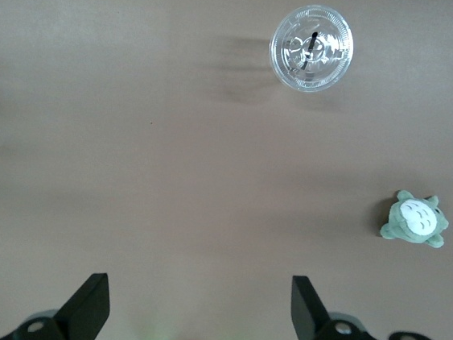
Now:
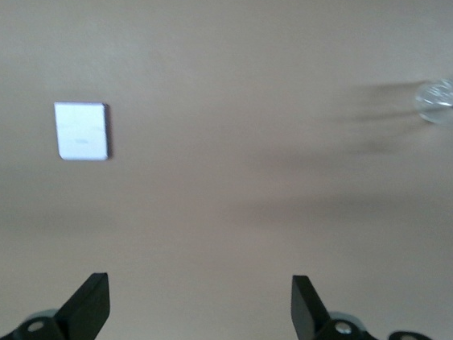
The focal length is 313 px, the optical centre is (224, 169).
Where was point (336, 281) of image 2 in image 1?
[191, 221]
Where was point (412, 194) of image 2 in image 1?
[263, 146]
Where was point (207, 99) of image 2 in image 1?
[77, 27]
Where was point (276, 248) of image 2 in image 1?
[136, 182]
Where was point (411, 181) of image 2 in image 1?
[263, 134]
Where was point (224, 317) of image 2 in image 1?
[86, 244]
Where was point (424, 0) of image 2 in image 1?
out of view
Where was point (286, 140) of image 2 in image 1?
[149, 78]
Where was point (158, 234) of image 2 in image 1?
[24, 155]
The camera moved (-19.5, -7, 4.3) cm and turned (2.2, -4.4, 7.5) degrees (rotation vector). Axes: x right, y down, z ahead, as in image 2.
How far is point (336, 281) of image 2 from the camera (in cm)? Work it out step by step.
In image 1: (191, 221)
Lens distortion: small
Corrected for the turn = (191, 221) rotated by (-2.2, 4.4, -7.5) degrees = (223, 235)
Disparity in x = 223 − 336 = -113 px
Pixels from centre = 223 − 224 = -1 px
Depth = (focal length × move right − pixels from centre × move ahead) ÷ disparity = (313 × (-19.5) − (-1) × 4.3) ÷ (-113) = (-6103.5 − (-4.3)) ÷ (-113) = -6099.2 ÷ (-113) = 54.0 cm
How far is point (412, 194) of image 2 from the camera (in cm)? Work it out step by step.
In image 1: (263, 146)
Lens distortion: small
Corrected for the turn = (263, 146) rotated by (-2.2, 4.4, -7.5) degrees = (285, 151)
Disparity in x = 285 − 412 = -127 px
Pixels from centre = 285 − 224 = 61 px
Depth = (focal length × move right − pixels from centre × move ahead) ÷ disparity = (313 × (-19.5) − 61 × 4.3) ÷ (-127) = (-6103.5 − 262.3) ÷ (-127) = -6365.8 ÷ (-127) = 50.1 cm
